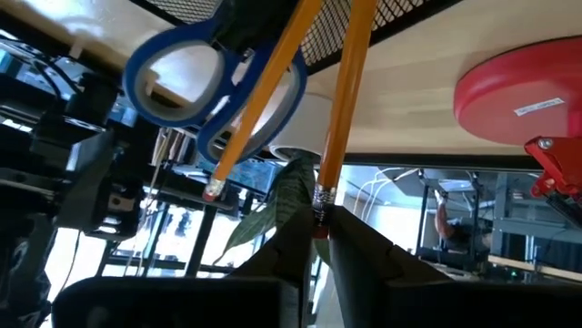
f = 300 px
Aligning with the orange pencil @ x=346, y=100. Lateral correction? Vertical correction in inches?
=> 0.3 to the right, 1.7 up
